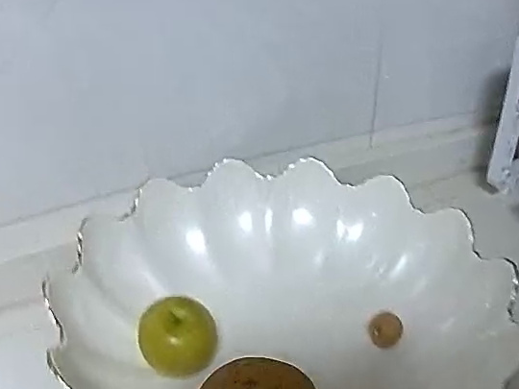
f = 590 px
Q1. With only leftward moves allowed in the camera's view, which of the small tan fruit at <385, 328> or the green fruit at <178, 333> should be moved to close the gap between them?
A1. the small tan fruit

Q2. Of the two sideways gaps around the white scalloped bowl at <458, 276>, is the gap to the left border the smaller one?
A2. no

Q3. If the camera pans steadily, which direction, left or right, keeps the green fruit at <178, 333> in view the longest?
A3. left

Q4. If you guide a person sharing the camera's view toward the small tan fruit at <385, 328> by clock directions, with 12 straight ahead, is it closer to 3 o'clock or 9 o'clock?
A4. 3 o'clock

